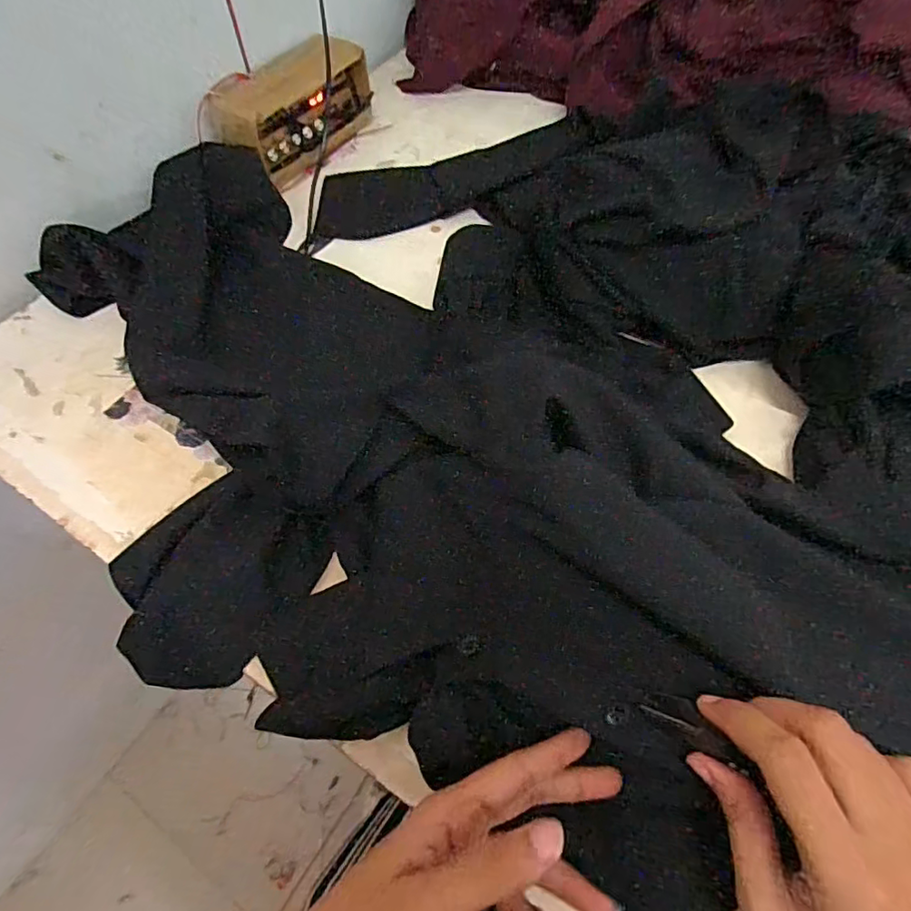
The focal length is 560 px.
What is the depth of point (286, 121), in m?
0.583
